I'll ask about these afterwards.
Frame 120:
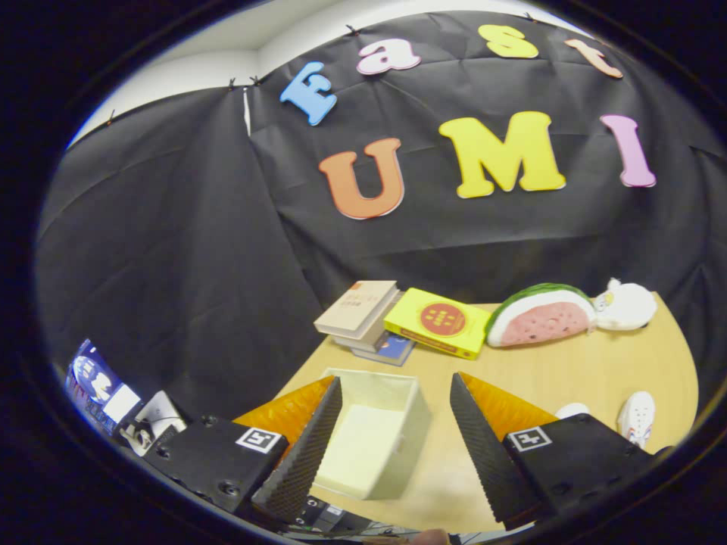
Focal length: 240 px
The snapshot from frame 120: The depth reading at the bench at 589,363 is 33.8 cm.
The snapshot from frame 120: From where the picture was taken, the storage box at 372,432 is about 41.3 cm away.
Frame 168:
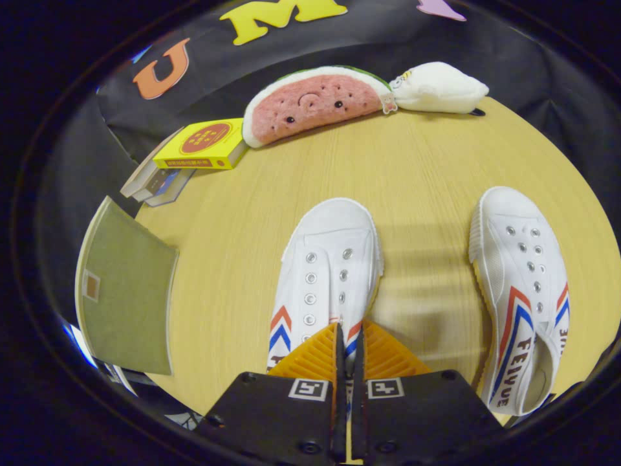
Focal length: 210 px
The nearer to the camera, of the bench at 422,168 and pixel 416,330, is pixel 416,330.
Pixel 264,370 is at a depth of 16.1 cm.
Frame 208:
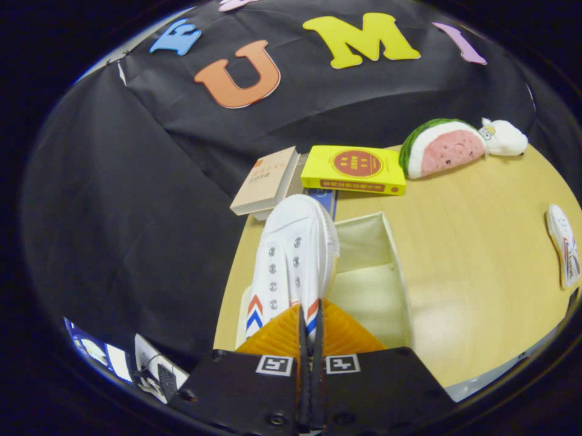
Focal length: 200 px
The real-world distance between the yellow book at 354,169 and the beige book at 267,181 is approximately 24.0 cm.
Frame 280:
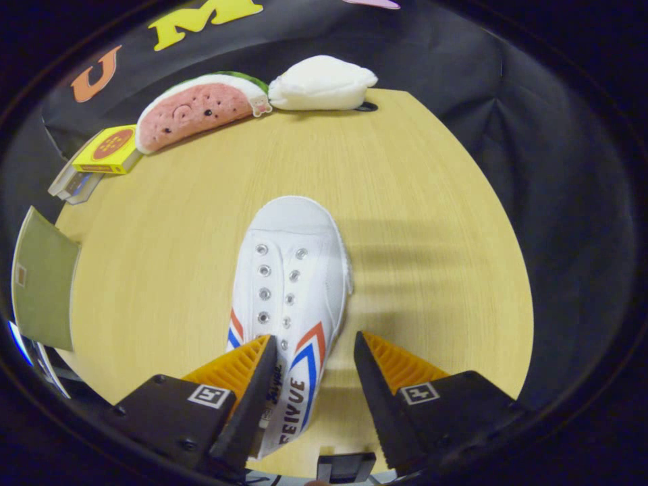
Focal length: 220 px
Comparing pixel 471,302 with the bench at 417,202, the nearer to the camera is pixel 471,302.
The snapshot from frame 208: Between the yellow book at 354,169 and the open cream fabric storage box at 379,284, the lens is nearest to the open cream fabric storage box.
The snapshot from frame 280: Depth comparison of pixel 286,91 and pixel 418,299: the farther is pixel 286,91.
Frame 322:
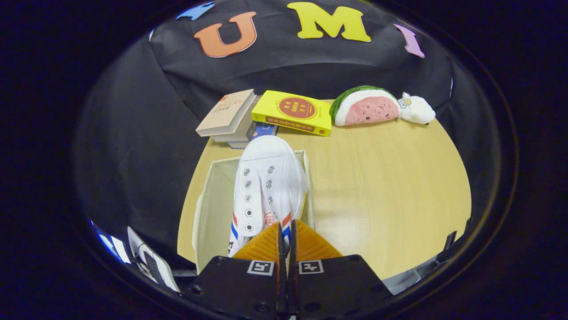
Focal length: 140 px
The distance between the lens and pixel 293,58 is 47.7 cm.
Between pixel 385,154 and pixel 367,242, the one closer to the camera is pixel 367,242.
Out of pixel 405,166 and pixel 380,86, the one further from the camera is pixel 380,86.
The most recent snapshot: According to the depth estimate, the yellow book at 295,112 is 44.4 cm from the camera.
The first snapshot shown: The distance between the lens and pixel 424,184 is 73.7 cm.
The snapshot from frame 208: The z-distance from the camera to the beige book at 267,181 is 53.7 cm.
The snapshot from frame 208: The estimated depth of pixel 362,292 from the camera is 32.9 cm.
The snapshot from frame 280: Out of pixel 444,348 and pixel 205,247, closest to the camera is pixel 444,348.
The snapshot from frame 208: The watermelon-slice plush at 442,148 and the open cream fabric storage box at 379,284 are 40.7 cm apart.
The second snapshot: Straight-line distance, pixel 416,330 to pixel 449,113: 45.1 cm.
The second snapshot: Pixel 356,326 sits 12.2 cm from the camera.
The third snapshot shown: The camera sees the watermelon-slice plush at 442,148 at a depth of 34.5 cm.
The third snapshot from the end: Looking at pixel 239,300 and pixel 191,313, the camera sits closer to pixel 239,300.
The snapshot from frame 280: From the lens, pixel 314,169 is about 25.4 cm away.
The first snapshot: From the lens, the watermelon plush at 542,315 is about 45.3 cm away.
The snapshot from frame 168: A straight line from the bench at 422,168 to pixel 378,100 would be 20.1 cm long.
